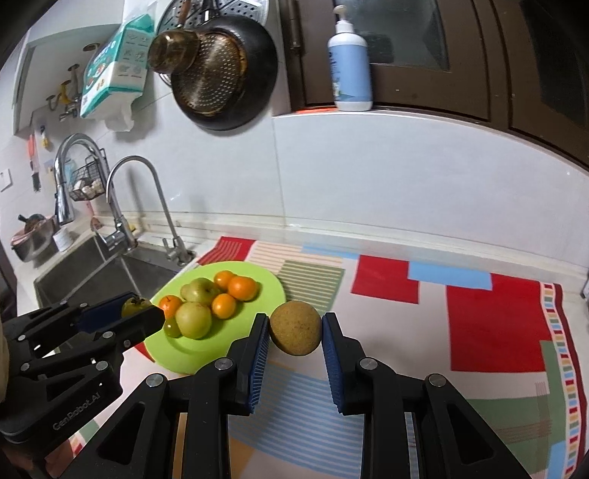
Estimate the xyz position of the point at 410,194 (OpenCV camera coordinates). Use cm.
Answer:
(18.3, -7.4, 33.3)

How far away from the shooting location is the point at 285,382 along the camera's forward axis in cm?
22.3

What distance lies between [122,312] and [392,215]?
38.2cm

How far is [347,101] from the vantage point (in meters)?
0.31

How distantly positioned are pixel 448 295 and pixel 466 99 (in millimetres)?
333

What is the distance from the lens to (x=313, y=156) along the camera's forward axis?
36.7 centimetres

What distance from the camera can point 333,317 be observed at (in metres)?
0.11

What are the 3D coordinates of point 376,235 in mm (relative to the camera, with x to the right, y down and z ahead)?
(143, -9, 389)

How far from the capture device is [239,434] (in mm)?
168

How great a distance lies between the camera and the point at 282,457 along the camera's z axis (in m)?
0.15

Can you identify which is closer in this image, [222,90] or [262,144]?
[222,90]

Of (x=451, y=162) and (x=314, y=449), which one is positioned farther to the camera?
(x=451, y=162)

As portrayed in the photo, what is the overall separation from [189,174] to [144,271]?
260 mm

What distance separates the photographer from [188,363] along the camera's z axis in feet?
0.77

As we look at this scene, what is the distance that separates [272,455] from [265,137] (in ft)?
1.46

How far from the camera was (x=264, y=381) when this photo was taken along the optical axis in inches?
8.87

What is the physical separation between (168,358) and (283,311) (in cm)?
22.8

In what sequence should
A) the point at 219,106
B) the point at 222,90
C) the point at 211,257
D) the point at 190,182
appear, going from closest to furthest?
the point at 222,90, the point at 219,106, the point at 211,257, the point at 190,182

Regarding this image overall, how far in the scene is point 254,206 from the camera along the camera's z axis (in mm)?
465

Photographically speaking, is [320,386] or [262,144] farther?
[262,144]

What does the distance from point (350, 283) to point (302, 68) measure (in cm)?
39.4

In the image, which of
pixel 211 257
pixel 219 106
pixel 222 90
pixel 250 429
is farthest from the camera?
pixel 211 257

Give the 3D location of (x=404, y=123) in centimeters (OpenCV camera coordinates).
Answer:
(15.7, -17.1, 28.3)
